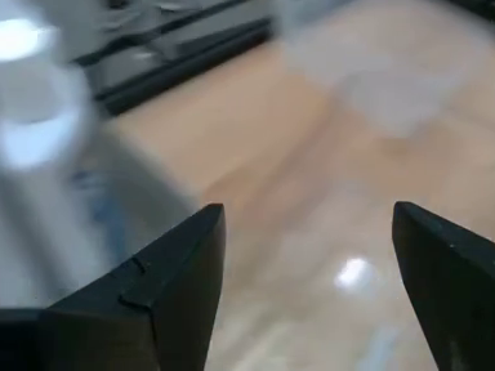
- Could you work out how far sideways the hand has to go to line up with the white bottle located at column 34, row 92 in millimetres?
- That's 96 mm left.
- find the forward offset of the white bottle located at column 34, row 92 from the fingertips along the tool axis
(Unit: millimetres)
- Roughly 52 mm.
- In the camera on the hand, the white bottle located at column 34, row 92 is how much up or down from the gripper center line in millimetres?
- A correction of 21 mm up.
